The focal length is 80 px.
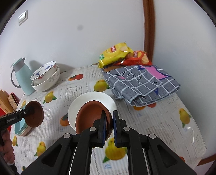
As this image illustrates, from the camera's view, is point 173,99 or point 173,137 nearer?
point 173,137

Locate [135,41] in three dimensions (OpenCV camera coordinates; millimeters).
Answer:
(179, -348, 477)

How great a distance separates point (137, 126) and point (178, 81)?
1.207 ft

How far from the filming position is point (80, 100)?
0.732 feet

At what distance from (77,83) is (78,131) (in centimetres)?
28.5

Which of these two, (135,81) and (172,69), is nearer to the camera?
(135,81)

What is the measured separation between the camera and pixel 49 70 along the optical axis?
31.1 centimetres

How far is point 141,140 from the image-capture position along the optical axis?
2.39 inches

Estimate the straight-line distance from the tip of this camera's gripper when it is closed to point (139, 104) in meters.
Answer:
0.13

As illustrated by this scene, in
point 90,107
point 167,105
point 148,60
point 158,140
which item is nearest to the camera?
point 158,140

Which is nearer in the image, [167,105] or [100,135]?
[100,135]

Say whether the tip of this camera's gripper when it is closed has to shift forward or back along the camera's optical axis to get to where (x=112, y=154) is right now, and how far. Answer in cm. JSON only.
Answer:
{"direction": "forward", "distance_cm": 3.2}

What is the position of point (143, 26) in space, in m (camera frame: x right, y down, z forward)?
(0.230, -0.449, 0.405)

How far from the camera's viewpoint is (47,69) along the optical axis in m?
0.41

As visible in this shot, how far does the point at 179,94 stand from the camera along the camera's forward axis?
352mm

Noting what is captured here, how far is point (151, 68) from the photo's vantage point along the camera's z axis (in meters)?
0.33

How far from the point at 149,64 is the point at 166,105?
21.4 cm

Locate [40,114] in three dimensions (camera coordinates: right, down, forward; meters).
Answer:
(-0.170, 0.056, 0.146)

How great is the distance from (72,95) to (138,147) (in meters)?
0.31

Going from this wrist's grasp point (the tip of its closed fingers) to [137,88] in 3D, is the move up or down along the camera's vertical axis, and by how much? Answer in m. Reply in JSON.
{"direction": "up", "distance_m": 0.048}

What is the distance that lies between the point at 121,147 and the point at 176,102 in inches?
9.85

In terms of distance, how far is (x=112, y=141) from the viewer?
185 mm

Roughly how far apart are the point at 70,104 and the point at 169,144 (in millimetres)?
348

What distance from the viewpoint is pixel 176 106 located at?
225 millimetres

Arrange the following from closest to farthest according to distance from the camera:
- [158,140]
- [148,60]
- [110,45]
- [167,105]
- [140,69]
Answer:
[158,140] → [167,105] → [140,69] → [148,60] → [110,45]

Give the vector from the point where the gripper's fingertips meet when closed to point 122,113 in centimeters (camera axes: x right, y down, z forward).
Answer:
(3.7, 2.9, 11.3)

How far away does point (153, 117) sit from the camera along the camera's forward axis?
218 millimetres
